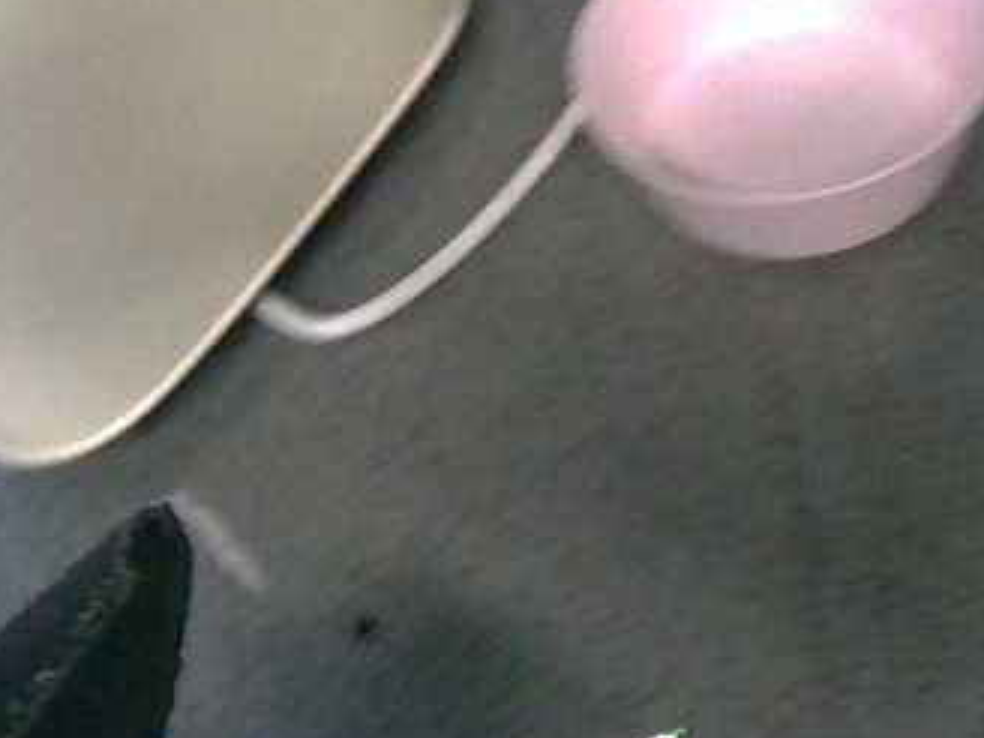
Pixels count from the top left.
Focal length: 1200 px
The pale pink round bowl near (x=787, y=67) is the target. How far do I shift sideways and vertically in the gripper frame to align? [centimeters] 7.7 centimeters right / 6.3 centimeters down
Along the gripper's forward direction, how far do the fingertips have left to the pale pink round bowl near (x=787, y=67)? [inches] 10.9 inches
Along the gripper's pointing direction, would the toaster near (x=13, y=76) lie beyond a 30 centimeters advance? no
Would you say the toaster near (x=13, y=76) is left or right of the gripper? left
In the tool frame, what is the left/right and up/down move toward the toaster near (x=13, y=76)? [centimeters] 12.6 centimeters left / 3.3 centimeters down
